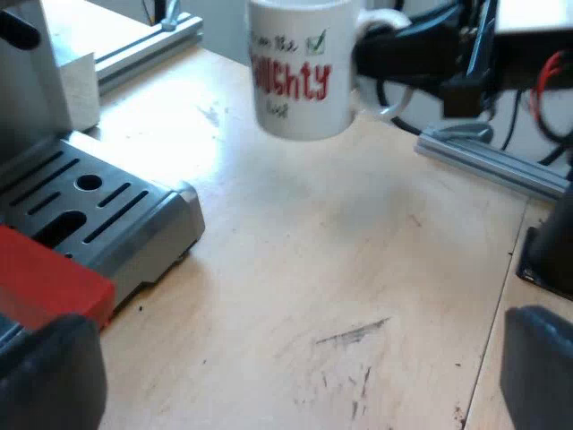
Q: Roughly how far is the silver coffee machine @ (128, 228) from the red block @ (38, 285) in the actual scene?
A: ~21.8 cm
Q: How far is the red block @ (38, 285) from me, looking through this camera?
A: ~16.4 cm
